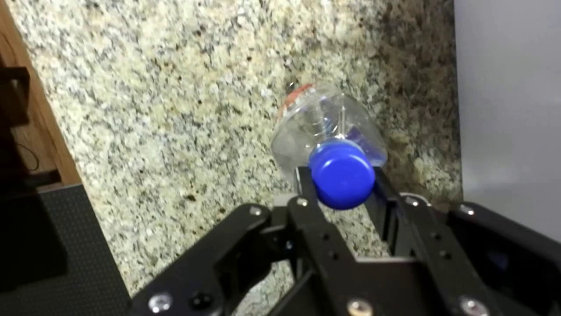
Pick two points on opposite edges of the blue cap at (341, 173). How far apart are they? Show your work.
Actual size ≈ 3.6 cm
Edges: (331, 141), (353, 207)
Size in pixels = √((353 - 331)² + (207 - 141)²) = 70 px
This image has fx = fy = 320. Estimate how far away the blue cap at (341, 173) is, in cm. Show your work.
Depth = focal length × actual size / size in pixels = 320 × 3.6 / 70 = 16.5 cm
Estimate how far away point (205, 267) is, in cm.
9.1
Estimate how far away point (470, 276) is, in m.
0.080
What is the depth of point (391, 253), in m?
0.135
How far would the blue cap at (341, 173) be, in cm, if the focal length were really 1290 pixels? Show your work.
Depth = focal length × actual size / size in pixels = 1290 × 3.6 / 70 = 66.3 cm
